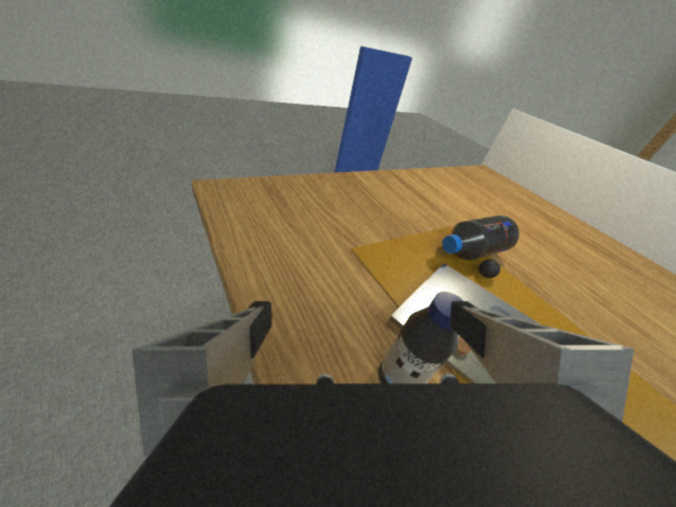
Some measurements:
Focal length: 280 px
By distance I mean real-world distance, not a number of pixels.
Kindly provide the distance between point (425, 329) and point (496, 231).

~323 mm

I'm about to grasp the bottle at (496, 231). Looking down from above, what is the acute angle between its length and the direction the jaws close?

~27 degrees

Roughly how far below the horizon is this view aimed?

~40 degrees

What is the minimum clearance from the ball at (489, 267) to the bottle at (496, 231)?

~7 mm

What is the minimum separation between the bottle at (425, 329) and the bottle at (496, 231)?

~212 mm

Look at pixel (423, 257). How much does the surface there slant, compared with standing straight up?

~90 degrees

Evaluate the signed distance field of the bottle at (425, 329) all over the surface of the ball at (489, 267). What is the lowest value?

~229 mm

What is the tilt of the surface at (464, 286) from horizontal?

~0 degrees

